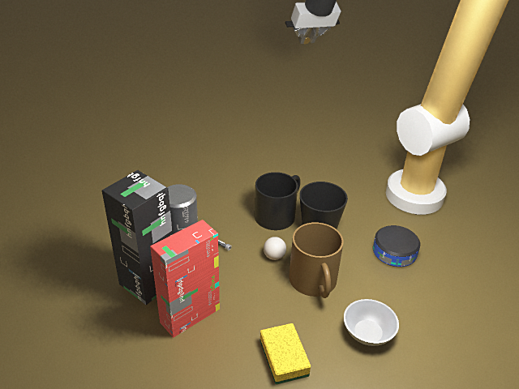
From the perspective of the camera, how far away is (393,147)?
1.37 meters

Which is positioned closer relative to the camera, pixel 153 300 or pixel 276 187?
pixel 153 300

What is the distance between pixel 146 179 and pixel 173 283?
171 mm

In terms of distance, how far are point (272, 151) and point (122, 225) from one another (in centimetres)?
54.1

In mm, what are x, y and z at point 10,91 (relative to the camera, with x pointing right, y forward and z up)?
(-672, 1527, 280)

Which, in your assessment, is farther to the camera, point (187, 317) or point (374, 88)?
point (374, 88)

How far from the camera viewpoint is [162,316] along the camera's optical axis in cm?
91.4

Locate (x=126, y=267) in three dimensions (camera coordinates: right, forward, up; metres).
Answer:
(-0.224, 0.946, -0.123)

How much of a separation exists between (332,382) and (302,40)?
81.7cm

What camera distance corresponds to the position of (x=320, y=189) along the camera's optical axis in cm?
110.9

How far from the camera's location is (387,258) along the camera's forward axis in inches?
41.17

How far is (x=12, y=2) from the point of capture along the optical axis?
202.8 centimetres

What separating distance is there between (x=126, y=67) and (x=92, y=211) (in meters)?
0.65

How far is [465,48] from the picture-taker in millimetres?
946

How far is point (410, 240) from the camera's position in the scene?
106.2cm

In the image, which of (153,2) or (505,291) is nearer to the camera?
(505,291)

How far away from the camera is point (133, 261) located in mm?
915
